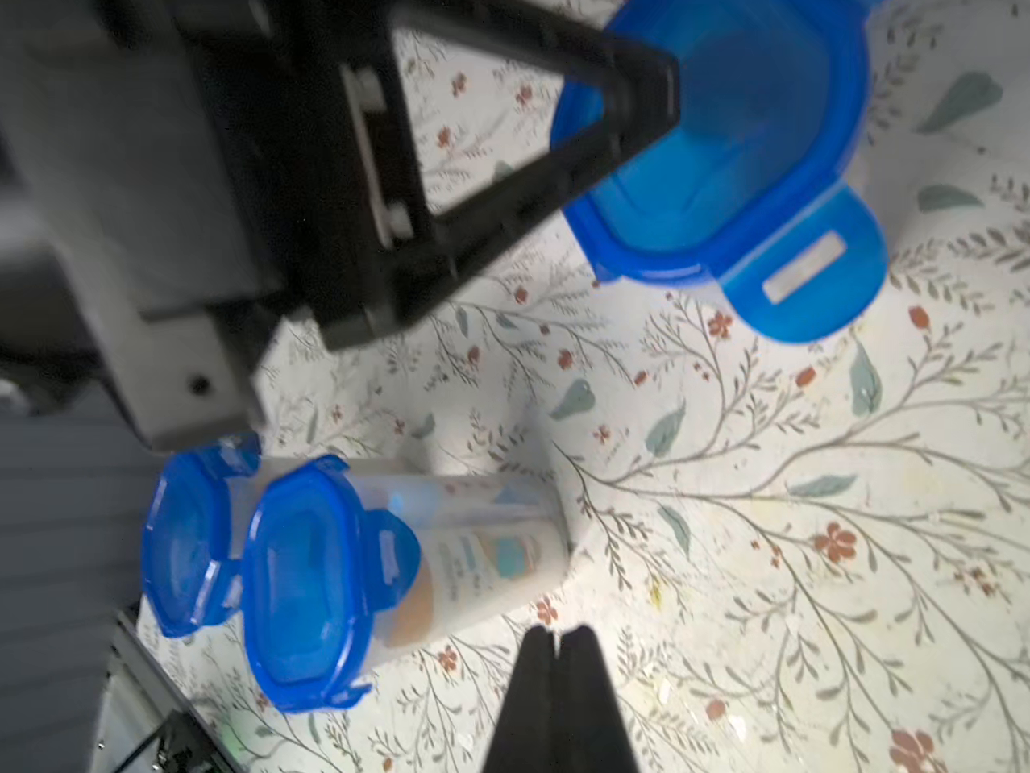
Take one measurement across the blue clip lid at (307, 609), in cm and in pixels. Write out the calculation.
True span: about 8.2 cm
Opposite edges: (269, 699), (356, 495)
Apparent span = sqrt((356 - 269)^2 + (699 - 495)^2) = 222 px
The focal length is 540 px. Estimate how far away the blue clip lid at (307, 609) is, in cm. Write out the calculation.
Distance from the camera = focal length * true span / apparent span = 540 * 8.2 / 222 = 19.9 cm
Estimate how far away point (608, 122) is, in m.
0.120
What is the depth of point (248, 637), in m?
0.223
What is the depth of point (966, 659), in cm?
21.0
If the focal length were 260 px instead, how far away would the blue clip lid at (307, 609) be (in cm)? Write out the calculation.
Distance from the camera = focal length * true span / apparent span = 260 * 8.2 / 222 = 9.6 cm
